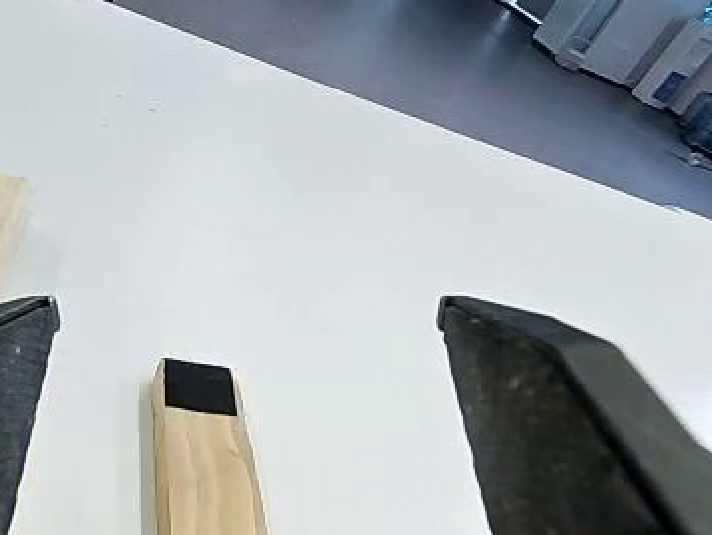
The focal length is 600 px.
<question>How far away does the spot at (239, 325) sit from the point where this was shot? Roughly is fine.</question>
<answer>22 cm.</answer>
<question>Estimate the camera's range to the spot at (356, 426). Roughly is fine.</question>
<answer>21 cm.</answer>
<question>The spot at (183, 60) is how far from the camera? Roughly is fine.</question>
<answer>37 cm.</answer>
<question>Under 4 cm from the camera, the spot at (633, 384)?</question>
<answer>Nope.</answer>
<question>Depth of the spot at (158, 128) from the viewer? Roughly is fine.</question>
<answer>30 cm.</answer>
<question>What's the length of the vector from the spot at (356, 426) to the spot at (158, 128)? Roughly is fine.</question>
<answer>18 cm.</answer>
